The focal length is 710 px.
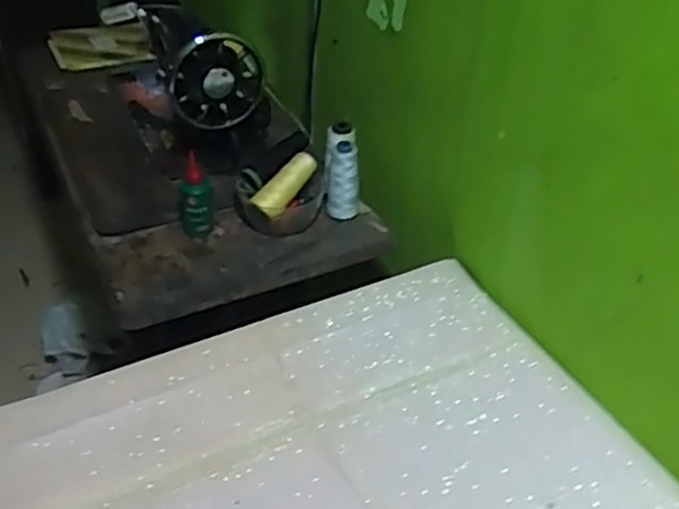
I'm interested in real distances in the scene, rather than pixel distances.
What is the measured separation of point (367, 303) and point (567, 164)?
0.943 feet

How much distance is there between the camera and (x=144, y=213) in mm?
995

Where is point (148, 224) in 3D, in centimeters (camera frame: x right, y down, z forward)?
(-26.5, -4.1, 98.7)

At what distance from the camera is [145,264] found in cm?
92.2

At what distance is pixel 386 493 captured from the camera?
0.672 meters

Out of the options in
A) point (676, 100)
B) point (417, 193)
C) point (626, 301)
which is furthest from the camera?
point (417, 193)

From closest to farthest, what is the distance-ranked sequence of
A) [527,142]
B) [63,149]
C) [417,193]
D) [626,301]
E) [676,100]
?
[676,100] < [626,301] < [527,142] < [417,193] < [63,149]

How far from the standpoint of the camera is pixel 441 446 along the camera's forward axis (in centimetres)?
71.7

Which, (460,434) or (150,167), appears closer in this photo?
(460,434)

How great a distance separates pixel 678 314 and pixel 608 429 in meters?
0.153

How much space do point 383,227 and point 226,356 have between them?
1.018 feet

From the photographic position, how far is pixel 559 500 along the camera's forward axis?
66.0cm

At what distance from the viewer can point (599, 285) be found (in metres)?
0.720

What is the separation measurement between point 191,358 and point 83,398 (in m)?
0.117

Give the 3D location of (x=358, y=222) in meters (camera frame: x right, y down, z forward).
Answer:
(0.027, -0.045, 1.007)

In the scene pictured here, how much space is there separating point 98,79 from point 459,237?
0.749 meters

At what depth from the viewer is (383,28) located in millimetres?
942

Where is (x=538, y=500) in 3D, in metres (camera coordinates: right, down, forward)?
(0.187, 0.230, 0.661)

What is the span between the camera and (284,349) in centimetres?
79.9

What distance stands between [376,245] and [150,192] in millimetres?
332

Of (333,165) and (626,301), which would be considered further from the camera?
(333,165)

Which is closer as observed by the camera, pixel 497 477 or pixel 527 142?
pixel 497 477

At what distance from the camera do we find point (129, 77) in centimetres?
124.9
